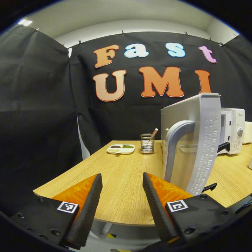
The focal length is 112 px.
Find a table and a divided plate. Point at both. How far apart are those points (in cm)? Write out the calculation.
Table: at (119, 175), depth ≈ 37.3 cm
Divided plate: at (121, 148), depth ≈ 66.7 cm
Difference in the image plane ≈ 5.0 cm
Depth difference = 66.7 - 37.3 = 29.4 cm
Total distance = √(difference in the image plane² + depth difference²) = √(5.0² + 29.4²) = 29.8 cm
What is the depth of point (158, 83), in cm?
84.5
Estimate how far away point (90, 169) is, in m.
0.415
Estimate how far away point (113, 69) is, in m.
0.905
